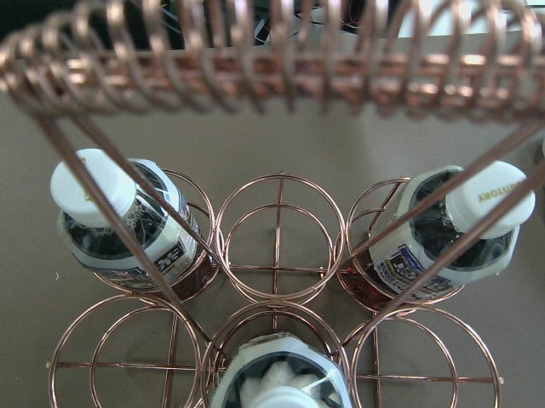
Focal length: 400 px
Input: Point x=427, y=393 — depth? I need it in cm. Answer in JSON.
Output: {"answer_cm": 33.2}
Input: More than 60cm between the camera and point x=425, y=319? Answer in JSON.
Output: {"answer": false}
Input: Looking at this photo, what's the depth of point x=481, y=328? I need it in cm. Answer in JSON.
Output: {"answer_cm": 35.2}
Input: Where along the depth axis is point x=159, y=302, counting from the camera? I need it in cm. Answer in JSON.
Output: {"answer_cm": 28.3}
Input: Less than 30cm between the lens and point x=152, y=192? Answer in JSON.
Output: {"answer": true}
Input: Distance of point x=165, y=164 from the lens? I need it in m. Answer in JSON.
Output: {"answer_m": 0.406}
